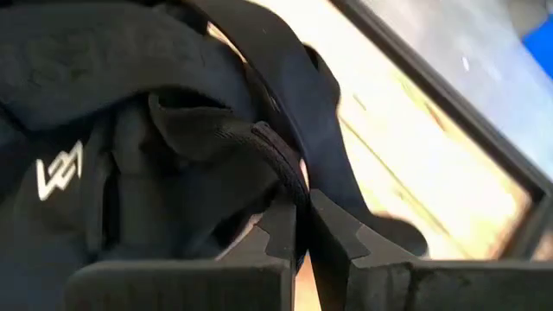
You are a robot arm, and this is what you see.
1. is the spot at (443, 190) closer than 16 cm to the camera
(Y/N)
N
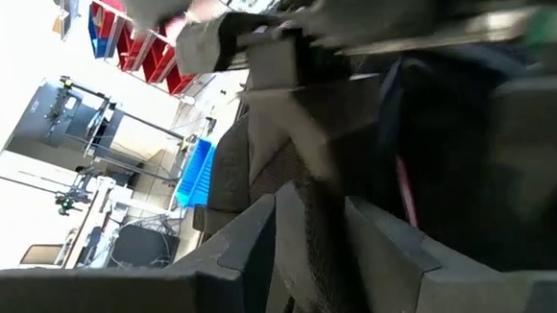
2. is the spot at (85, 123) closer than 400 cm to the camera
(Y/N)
Y
